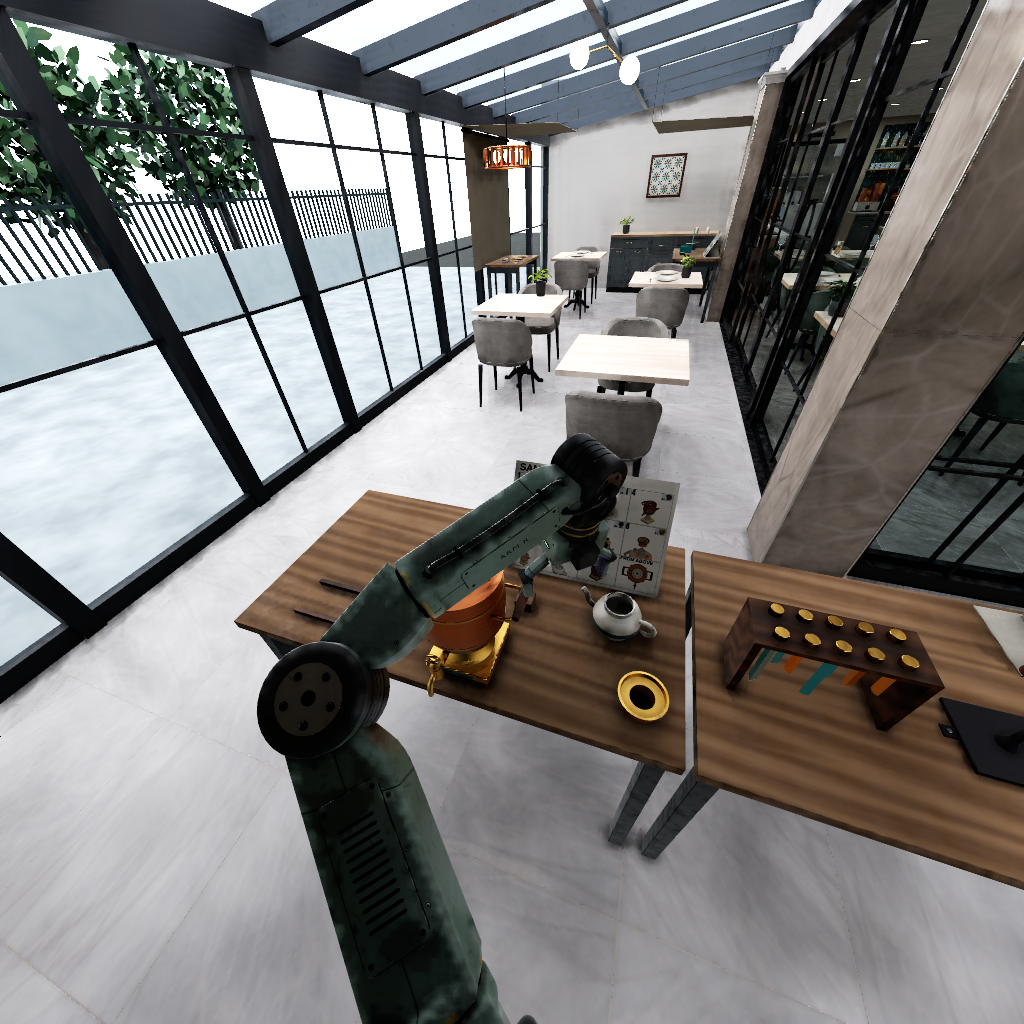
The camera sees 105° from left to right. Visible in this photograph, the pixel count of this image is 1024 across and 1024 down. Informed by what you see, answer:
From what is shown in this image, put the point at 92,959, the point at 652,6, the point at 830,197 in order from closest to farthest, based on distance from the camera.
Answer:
the point at 92,959, the point at 830,197, the point at 652,6

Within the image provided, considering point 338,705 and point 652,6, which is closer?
point 338,705

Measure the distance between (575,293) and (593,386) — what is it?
3.394 metres

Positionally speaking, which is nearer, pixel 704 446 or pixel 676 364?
pixel 676 364

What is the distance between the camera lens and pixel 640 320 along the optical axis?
9.766 feet

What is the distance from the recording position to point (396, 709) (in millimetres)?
1556

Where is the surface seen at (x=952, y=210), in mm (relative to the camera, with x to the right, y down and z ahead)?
(1202, -823, 1070)

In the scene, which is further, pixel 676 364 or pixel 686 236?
pixel 686 236

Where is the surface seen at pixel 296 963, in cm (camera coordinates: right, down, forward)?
(-57.6, 120.7, 104.8)

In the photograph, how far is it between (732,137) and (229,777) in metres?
9.223

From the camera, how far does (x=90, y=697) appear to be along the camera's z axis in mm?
1645

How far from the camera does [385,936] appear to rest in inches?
11.55

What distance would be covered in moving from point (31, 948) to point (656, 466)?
3.312 meters

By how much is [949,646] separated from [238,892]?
6.541 feet

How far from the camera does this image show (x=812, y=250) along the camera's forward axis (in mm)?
2544

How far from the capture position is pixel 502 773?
137.0 centimetres

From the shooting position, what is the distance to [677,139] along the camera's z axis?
6.204 meters

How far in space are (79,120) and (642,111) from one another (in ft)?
24.810

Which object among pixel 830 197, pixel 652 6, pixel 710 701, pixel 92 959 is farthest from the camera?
pixel 652 6

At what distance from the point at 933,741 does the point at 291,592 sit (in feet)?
4.785

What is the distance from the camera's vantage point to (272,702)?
1.110ft

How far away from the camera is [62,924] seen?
1.123m

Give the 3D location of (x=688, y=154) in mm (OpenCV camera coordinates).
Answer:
(2821, -5714, 6267)
